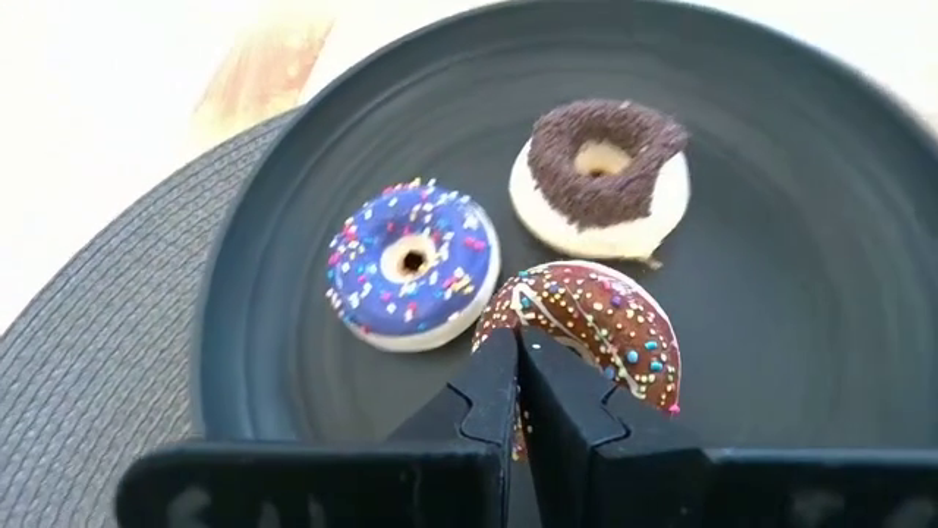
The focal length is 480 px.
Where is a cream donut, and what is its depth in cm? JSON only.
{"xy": [601, 178], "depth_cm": 13.2}
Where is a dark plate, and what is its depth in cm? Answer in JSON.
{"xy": [793, 286], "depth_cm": 13.1}
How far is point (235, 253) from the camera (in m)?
0.15
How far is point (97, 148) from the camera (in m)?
0.20
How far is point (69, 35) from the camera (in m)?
0.24
